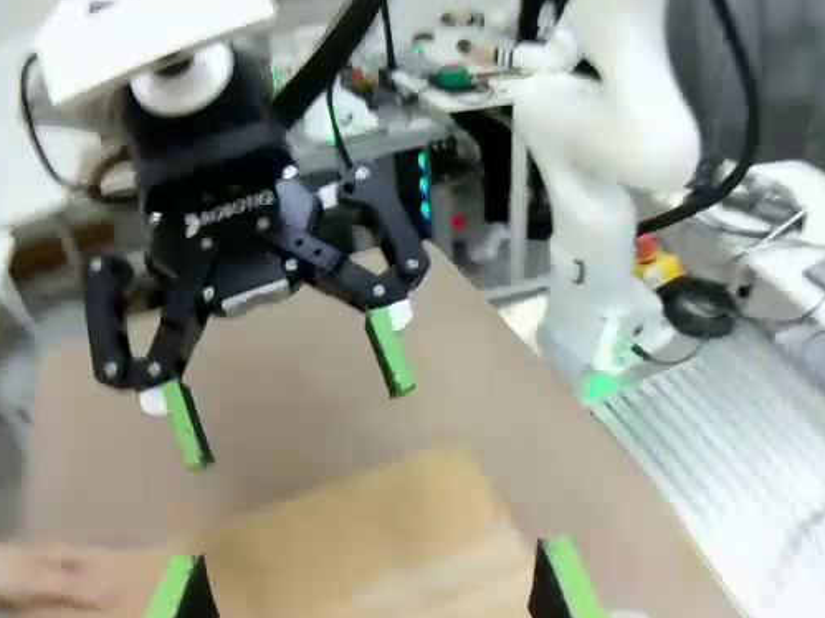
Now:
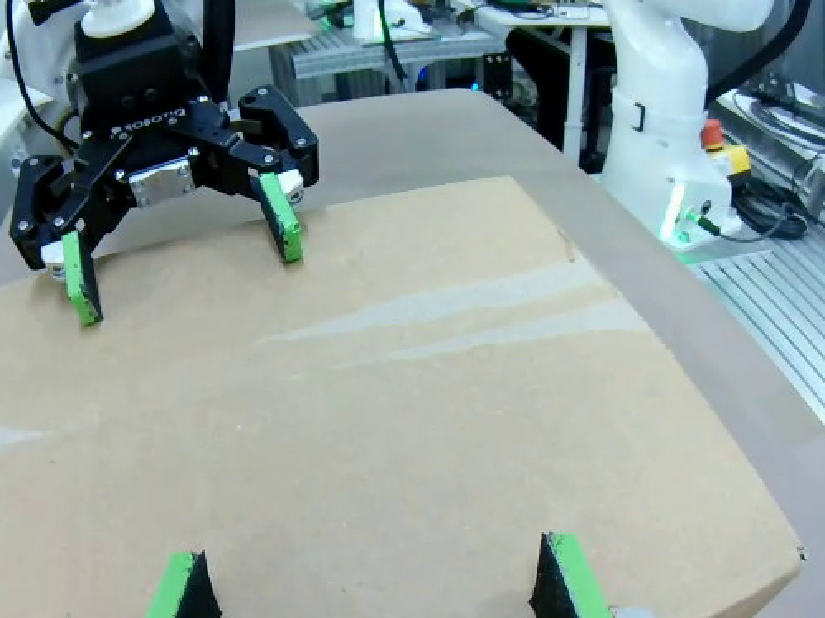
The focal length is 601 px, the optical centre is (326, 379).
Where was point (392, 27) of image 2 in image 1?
[342, 124]
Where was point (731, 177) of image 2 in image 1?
[663, 288]
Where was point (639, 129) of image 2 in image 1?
[577, 282]
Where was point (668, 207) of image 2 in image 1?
[603, 340]
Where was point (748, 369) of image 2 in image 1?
[652, 533]
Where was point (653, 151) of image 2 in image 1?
[589, 297]
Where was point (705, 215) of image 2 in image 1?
[636, 339]
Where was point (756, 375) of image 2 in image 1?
[658, 538]
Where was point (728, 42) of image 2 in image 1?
hidden
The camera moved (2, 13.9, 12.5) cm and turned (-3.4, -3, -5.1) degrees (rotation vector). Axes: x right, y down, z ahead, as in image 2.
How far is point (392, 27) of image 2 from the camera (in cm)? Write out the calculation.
Same point in image 1: (342, 124)
Lens distortion: too large to triangulate
Estimated depth ≈ 139.9 cm
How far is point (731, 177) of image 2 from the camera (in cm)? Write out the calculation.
Same point in image 1: (663, 288)
Lens distortion: too large to triangulate
Estimated depth ≈ 67.2 cm
